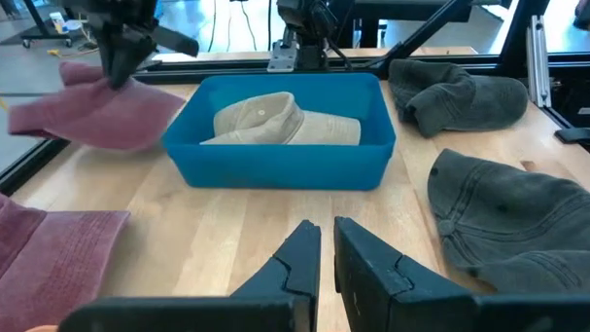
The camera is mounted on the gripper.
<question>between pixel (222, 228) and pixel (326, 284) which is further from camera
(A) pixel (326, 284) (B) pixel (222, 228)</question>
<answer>B</answer>
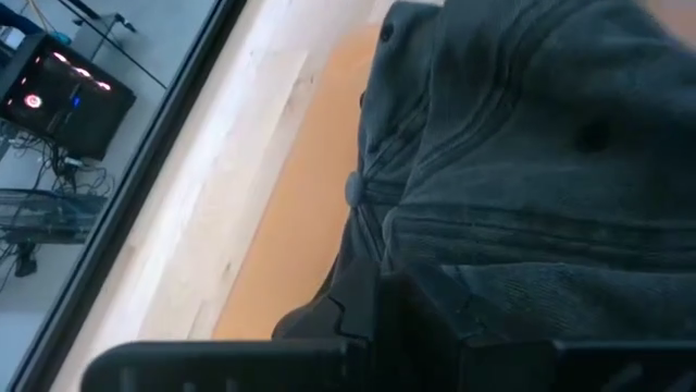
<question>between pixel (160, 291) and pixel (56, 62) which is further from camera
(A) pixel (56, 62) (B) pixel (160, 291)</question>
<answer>A</answer>
